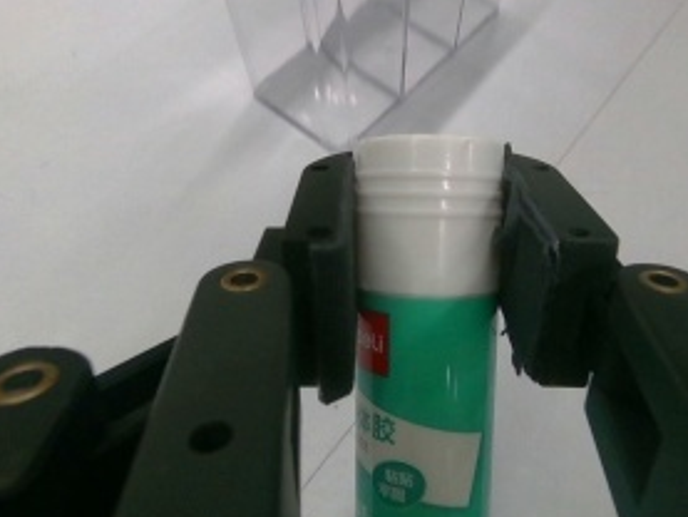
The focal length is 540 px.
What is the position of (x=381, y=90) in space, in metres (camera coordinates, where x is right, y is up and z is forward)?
(0.017, 0.073, 0.232)

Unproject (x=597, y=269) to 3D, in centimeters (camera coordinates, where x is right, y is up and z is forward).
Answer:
(3.8, -0.2, 7.8)

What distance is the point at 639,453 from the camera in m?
0.07

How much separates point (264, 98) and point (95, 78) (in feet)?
0.29

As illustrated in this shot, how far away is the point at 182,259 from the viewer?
222 mm

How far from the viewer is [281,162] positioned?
241 mm

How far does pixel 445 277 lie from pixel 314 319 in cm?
2.8

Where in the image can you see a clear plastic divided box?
(363, 28)

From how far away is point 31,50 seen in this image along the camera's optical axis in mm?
281

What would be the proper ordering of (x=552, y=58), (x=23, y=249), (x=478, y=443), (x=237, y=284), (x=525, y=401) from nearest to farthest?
(x=237, y=284) < (x=478, y=443) < (x=525, y=401) < (x=23, y=249) < (x=552, y=58)

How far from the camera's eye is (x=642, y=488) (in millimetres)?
67

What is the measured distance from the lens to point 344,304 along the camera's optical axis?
3.32 inches

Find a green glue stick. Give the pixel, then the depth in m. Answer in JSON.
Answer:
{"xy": [423, 364], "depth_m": 0.100}

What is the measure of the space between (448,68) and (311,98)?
0.07 m

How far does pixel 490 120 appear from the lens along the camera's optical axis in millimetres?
239

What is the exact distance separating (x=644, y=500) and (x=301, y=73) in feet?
0.64

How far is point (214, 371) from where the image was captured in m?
0.06

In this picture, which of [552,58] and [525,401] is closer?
[525,401]

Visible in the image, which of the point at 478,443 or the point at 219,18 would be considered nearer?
the point at 478,443
